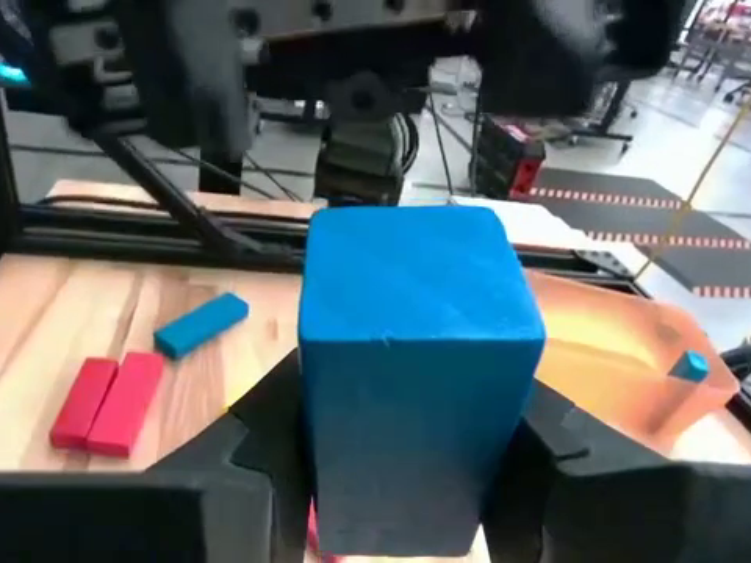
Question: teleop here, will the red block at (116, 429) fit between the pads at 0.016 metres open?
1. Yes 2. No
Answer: 2. No

